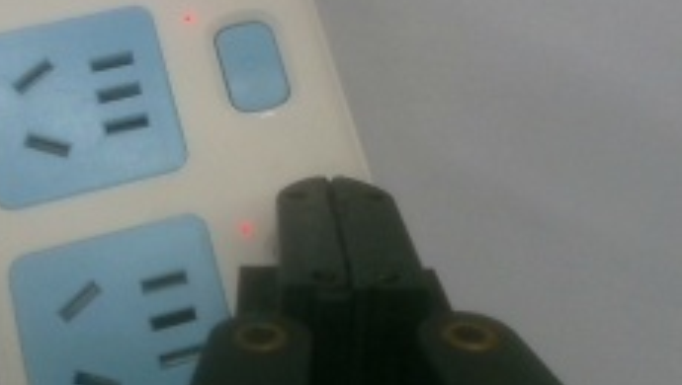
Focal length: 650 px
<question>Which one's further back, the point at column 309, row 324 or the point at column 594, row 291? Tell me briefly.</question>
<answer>It's the point at column 594, row 291.</answer>
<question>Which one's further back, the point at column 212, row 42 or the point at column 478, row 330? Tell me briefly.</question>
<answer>It's the point at column 212, row 42.</answer>
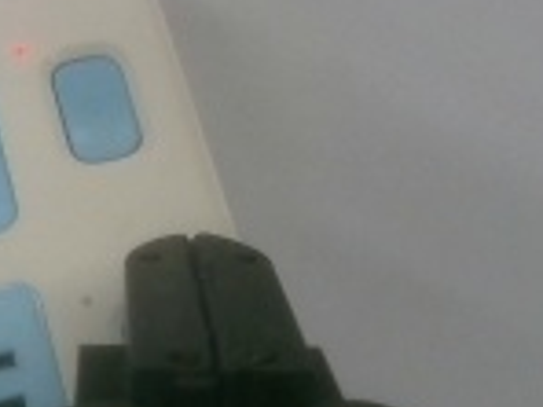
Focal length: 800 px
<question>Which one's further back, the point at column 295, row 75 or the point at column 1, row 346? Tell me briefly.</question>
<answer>It's the point at column 295, row 75.</answer>
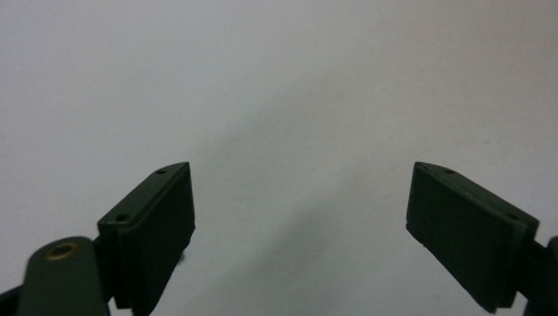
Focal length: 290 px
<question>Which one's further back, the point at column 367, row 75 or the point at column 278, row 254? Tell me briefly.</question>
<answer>It's the point at column 367, row 75.</answer>
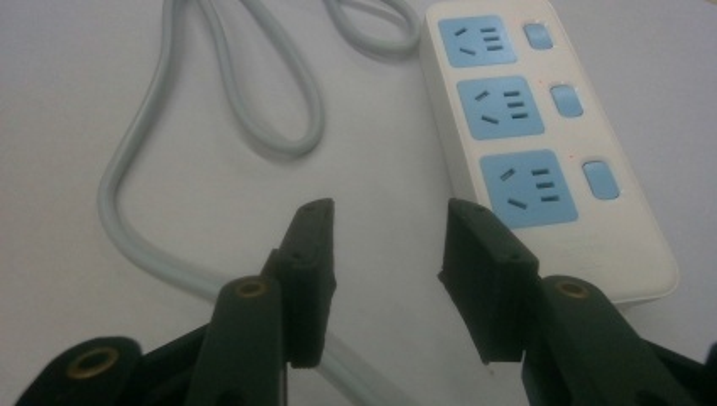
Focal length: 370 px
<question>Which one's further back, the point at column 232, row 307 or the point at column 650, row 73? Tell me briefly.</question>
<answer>It's the point at column 650, row 73.</answer>
